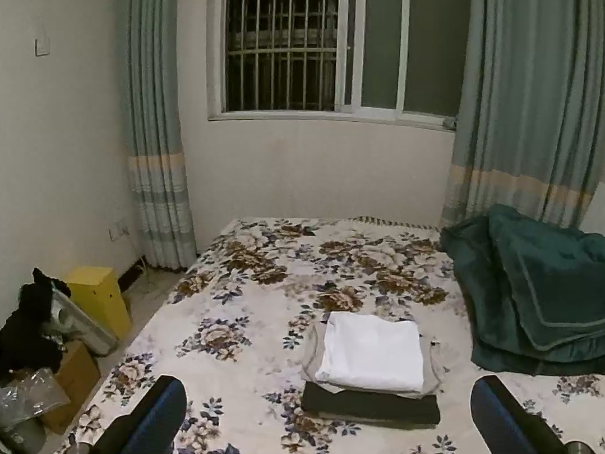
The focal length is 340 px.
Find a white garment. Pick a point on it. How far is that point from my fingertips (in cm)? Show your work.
Where the fingertips would meet: at (326, 362), depth ≈ 13.1 cm
White garment: at (370, 352), depth ≈ 71.7 cm
Forward = object depth − fingertip depth = 71.7 − 13.1 = 58.6 cm
Right of the fingertips ≈ 9.3 cm
Down from the fingertips ≈ 13.6 cm
Straight-line distance = √(forward² + right² + down²) = √(58.6² + 9.3² + 13.6²) = 60.9 cm
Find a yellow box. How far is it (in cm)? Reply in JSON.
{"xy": [93, 287], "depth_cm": 131.1}
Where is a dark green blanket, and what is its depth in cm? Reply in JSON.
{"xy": [557, 302], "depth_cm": 74.9}
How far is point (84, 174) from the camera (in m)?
1.430
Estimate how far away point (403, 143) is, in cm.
157.0
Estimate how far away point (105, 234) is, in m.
1.673
